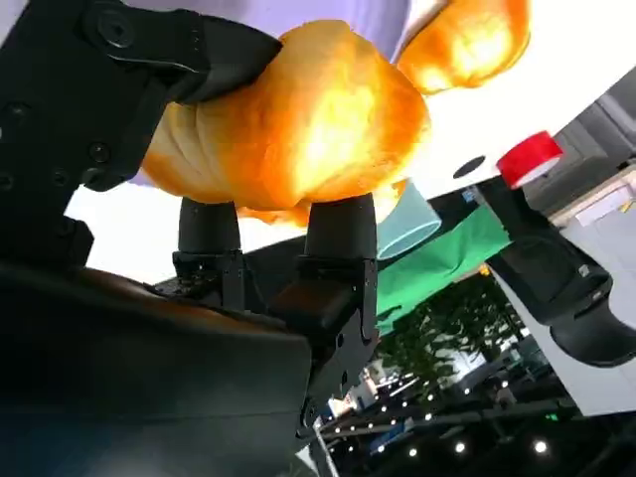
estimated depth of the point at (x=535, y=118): 55.6 centimetres.
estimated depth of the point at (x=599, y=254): 186.3 centimetres.
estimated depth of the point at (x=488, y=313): 390.1 centimetres.
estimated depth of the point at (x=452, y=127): 45.9 centimetres.
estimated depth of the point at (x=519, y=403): 483.7 centimetres.
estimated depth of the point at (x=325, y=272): 11.9 centimetres.
